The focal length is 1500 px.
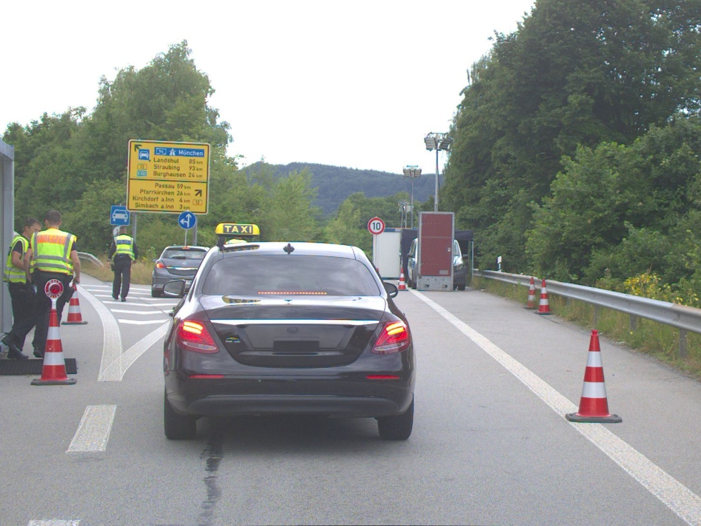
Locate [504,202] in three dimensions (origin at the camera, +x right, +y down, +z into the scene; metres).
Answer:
(6.89, -2.68, 67.30)

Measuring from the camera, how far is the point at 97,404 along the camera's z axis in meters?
13.5

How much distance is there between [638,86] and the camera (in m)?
49.9

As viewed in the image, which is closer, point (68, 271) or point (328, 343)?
point (328, 343)

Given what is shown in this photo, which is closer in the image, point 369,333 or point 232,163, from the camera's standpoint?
point 369,333

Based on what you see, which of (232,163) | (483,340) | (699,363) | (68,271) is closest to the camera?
(68,271)

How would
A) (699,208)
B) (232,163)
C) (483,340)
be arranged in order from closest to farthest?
(483,340), (699,208), (232,163)

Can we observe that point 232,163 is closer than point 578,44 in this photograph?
No

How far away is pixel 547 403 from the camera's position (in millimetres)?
14085

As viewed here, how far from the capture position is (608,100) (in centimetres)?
4949

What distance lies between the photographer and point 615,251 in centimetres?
3300

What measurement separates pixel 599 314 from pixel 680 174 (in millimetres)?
6327

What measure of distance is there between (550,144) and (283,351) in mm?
43424

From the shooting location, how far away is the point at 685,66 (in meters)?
50.1

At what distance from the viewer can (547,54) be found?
169 ft

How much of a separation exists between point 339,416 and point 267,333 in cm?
83

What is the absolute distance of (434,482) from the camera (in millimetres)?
9725

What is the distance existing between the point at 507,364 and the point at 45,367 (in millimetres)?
5613

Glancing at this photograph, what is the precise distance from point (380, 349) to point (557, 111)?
41.6 metres

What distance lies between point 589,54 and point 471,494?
152 feet

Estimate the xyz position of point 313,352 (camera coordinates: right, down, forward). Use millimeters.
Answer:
(-249, 603, 10235)

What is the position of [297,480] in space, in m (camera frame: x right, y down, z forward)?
(-0.33, 1.37, 9.50)

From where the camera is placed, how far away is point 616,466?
33.2 ft
